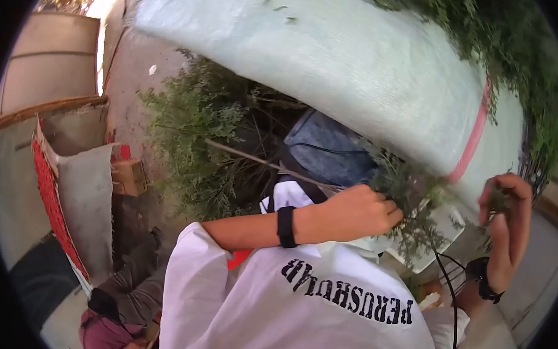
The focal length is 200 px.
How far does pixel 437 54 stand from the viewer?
0.542 feet

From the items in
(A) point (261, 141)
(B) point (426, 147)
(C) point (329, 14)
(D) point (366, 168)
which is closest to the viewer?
(C) point (329, 14)

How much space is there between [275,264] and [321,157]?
0.676ft

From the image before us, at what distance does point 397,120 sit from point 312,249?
225 millimetres

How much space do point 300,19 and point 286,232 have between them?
0.28 metres

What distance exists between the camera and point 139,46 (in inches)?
30.62

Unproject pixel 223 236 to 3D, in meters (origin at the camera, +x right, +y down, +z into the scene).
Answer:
(-0.086, 0.096, 0.283)

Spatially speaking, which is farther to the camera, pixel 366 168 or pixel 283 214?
pixel 366 168

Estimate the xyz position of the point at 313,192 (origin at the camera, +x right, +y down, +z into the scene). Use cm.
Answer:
(6.1, 3.1, 33.7)

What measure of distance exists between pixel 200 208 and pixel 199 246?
489mm

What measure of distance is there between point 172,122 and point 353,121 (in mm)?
474

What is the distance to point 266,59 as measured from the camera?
206 mm

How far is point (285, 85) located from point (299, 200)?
0.665 ft

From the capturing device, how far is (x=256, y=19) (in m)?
0.18

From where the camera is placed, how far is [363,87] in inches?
7.91

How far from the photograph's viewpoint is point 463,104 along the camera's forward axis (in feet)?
0.59

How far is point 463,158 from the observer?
0.668 feet

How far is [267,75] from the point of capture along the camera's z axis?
223 millimetres

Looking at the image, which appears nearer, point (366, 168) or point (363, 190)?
point (363, 190)

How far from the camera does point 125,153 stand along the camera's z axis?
1.12 meters

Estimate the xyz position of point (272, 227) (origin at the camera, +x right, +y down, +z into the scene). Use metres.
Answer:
(-0.010, 0.076, 0.274)

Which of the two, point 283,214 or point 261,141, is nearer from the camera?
point 283,214

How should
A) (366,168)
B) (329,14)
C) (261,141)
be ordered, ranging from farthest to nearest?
1. (261,141)
2. (366,168)
3. (329,14)
